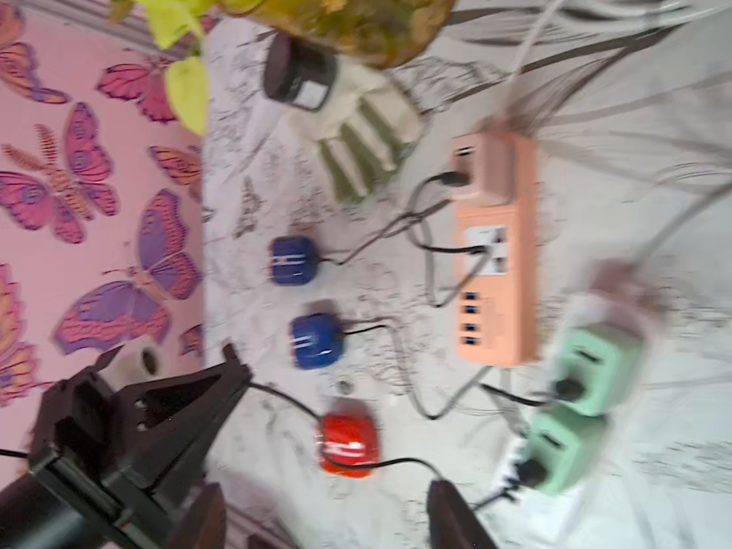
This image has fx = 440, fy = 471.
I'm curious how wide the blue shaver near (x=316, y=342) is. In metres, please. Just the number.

0.061

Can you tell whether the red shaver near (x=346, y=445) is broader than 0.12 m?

No.

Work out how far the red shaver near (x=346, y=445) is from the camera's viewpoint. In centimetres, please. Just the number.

42.8

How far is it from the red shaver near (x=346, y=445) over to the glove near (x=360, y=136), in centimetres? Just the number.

28.7

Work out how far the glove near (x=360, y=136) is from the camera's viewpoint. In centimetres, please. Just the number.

45.3

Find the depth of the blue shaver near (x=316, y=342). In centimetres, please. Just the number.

46.7

